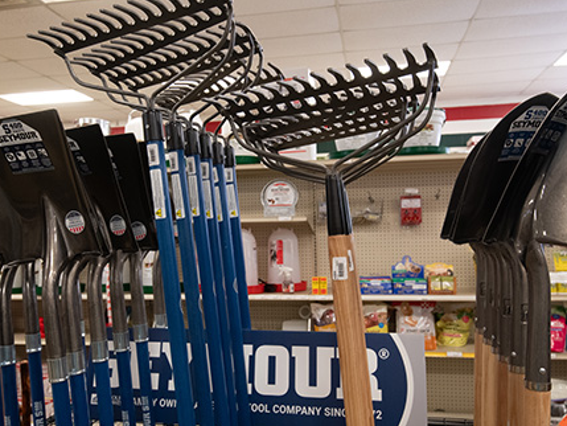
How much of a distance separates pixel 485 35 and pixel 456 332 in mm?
3428

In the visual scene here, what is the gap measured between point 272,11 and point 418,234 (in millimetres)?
2407

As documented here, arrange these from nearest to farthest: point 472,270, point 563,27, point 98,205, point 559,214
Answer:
point 559,214 → point 98,205 → point 472,270 → point 563,27

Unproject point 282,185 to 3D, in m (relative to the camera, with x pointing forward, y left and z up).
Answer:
(3.17, 0.01, 0.16)

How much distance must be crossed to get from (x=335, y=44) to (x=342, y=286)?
5.01 meters

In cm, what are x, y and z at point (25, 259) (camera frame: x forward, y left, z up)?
(90, 46, -8)

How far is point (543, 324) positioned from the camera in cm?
73

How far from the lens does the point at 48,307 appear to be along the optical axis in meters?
0.82

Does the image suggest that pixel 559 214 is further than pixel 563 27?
No

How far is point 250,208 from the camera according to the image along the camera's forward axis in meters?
3.52

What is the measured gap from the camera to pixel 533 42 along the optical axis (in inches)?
220

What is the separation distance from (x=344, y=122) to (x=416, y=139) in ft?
6.40

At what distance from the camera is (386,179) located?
3403mm

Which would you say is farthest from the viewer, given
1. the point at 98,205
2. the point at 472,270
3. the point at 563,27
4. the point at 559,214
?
the point at 563,27

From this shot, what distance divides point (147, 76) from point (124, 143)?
6.2 inches

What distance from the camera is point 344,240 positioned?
0.81 metres

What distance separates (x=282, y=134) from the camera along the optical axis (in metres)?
1.01

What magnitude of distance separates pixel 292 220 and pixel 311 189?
0.51 meters

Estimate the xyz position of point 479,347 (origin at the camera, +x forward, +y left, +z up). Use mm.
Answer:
(987, -374, -258)

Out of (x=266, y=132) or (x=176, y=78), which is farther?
(x=266, y=132)

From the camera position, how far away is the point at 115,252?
0.97m

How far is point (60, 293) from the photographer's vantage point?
2.84 feet
